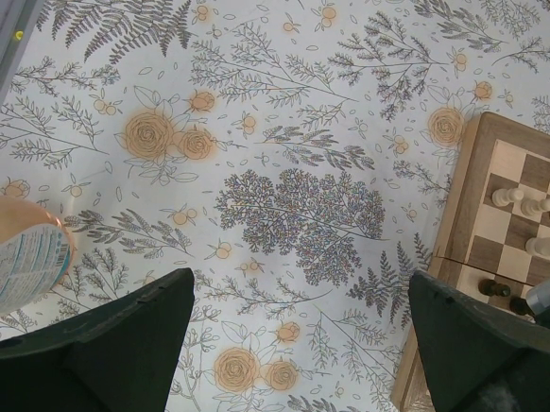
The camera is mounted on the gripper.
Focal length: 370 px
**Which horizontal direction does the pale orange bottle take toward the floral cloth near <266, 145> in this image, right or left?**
Right.

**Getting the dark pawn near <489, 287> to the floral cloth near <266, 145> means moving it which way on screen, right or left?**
Left.

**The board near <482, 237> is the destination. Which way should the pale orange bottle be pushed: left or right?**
Right.

